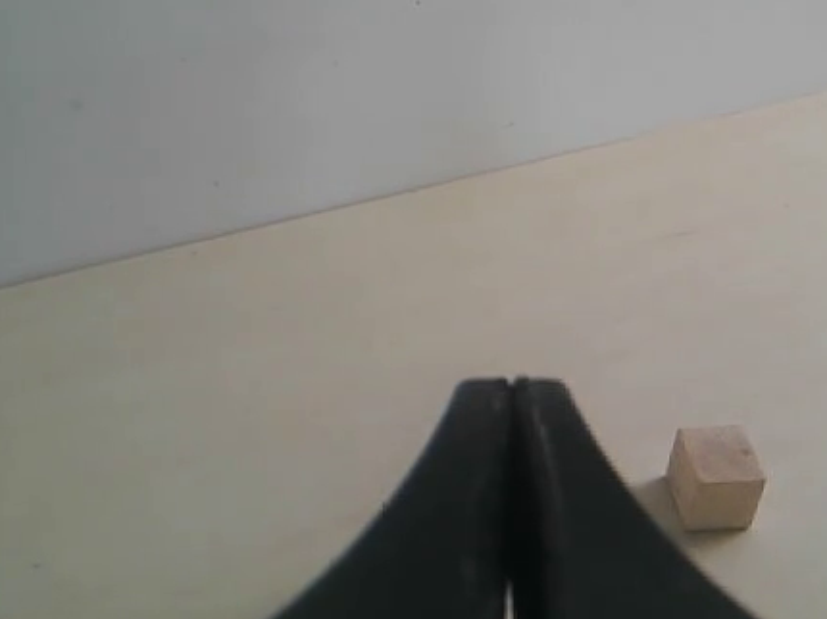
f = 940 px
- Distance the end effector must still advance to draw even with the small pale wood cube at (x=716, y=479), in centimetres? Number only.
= 31.6
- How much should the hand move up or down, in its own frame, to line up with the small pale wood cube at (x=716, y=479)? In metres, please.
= down 0.243
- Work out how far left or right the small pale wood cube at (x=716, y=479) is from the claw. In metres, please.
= right 0.107
